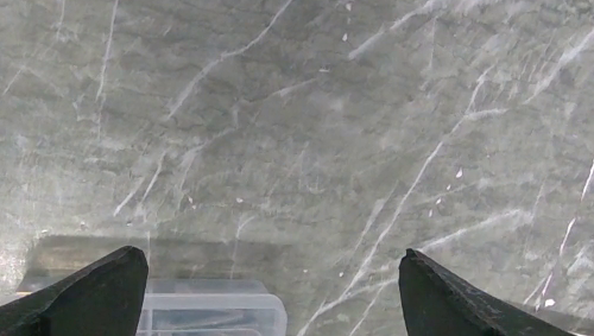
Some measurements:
> Order the spot at pixel (61,96) and the spot at pixel (302,219) by distance to the camera: which is closest?
The spot at pixel (61,96) and the spot at pixel (302,219) differ in depth, and the closer of them is the spot at pixel (61,96).
> For this image, determine the depth of the spot at pixel (70,21).
The range from the camera to the spot at pixel (70,21) is 24.2 centimeters.
> what depth is the spot at pixel (291,165) at
The spot at pixel (291,165) is at a depth of 28.7 centimeters.
> What's the distance from my viewpoint to the spot at pixel (569,56)?
The spot at pixel (569,56) sits 32.6 centimeters from the camera.
